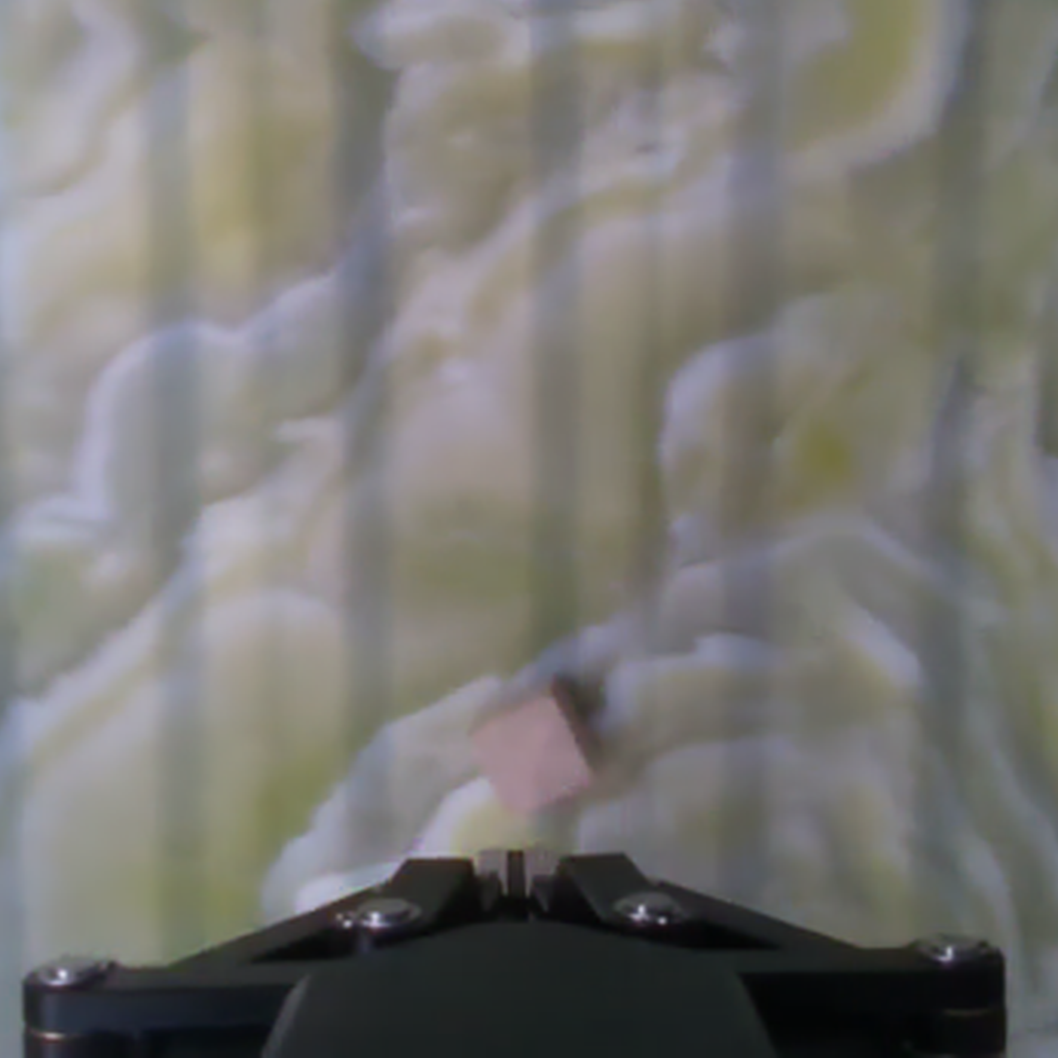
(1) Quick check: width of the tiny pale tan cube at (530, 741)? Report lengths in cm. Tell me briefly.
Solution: The real width of the tiny pale tan cube at (530, 741) is roughly 2.3 cm.
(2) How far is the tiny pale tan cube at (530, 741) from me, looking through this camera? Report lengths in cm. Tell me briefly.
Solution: Along the camera's viewing axis, the tiny pale tan cube at (530, 741) is 28.9 cm out.
